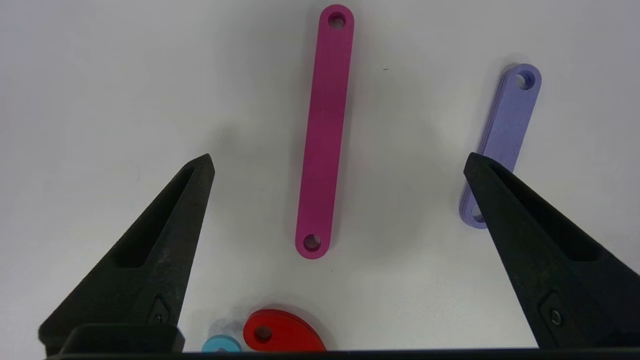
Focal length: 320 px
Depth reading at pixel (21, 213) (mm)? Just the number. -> 171
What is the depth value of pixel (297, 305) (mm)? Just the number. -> 172
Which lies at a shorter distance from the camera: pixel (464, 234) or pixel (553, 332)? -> pixel (553, 332)
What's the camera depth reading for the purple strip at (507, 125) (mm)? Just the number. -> 165
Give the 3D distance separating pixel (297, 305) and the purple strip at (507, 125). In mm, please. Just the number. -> 144
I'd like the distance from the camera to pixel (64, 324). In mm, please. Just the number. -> 61
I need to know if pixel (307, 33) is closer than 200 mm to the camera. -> yes
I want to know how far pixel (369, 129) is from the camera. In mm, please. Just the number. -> 172
